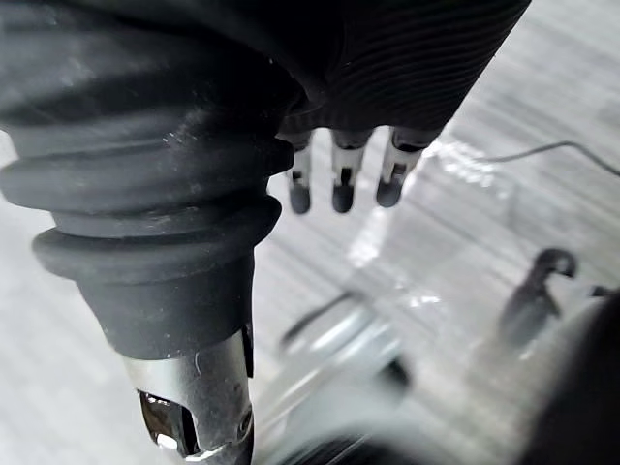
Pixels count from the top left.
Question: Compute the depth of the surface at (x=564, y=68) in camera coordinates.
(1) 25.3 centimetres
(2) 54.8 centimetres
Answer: 2

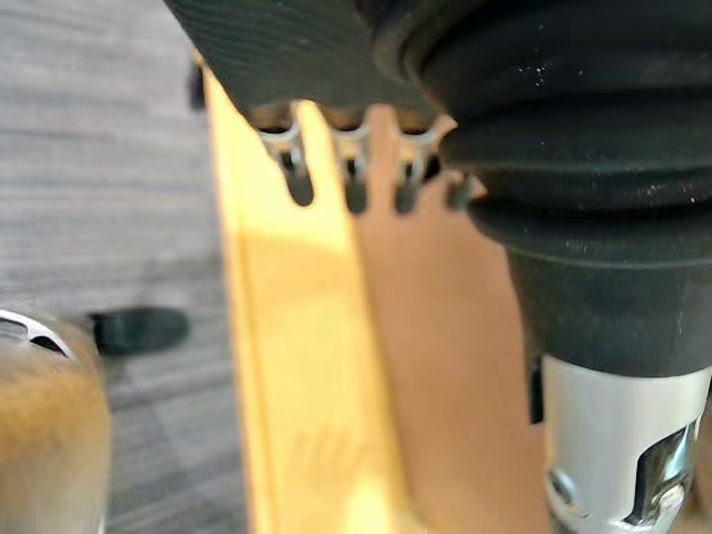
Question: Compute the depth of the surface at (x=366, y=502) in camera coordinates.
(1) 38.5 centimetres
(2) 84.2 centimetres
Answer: 1

